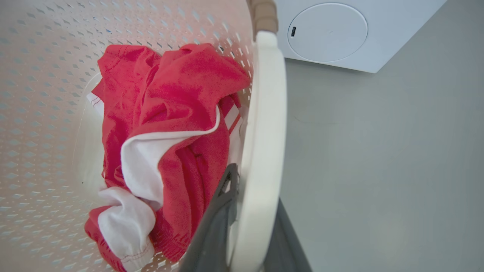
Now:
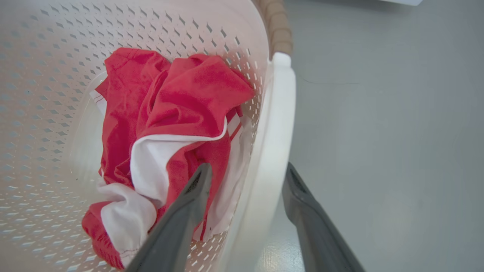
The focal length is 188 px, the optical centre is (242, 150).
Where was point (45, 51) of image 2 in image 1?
[78, 60]
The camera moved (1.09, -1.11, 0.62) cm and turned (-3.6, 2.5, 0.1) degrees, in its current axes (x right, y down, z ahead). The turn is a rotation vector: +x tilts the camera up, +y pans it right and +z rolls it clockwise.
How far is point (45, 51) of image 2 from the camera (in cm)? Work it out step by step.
In image 1: (78, 60)
Lens distortion: too large to triangulate
Depth by eye ≈ 19.2 cm
